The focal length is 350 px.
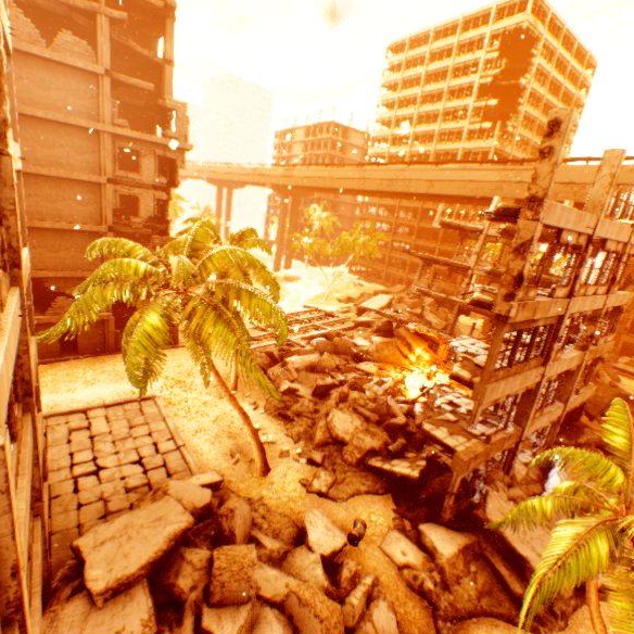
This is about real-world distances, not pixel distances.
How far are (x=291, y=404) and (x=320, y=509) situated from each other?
23.3 feet

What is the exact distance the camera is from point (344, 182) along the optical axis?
51.4m

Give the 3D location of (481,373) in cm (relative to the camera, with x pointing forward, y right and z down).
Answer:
(1211, 568, 196)

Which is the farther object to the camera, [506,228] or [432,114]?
[432,114]

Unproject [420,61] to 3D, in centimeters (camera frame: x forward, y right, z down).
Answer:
(5961, 1796, -4439)

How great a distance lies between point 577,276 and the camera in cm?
1374

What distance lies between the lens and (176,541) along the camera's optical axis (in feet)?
33.4

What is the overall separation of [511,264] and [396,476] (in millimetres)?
10202

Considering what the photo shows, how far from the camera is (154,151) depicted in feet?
77.3

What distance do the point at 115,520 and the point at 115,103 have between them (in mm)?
23305

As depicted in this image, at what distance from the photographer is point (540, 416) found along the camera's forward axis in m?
17.0

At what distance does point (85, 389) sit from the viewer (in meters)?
21.2

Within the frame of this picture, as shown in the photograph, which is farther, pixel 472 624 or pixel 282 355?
pixel 282 355

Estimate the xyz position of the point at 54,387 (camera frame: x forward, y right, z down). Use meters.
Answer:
(21.27, -16.12, 4.29)

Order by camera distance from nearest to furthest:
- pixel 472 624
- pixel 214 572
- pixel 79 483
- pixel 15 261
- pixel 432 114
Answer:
pixel 15 261, pixel 214 572, pixel 472 624, pixel 79 483, pixel 432 114

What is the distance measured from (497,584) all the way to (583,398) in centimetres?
1348

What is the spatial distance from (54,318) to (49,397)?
19.6 feet

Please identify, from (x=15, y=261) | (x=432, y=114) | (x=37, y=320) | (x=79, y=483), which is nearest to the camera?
(x=15, y=261)

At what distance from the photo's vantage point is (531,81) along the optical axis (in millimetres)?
48606

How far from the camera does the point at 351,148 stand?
78.0 meters

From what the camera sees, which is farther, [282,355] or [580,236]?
[282,355]

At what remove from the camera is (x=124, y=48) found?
2404cm

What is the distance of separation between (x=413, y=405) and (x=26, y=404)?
17988 millimetres
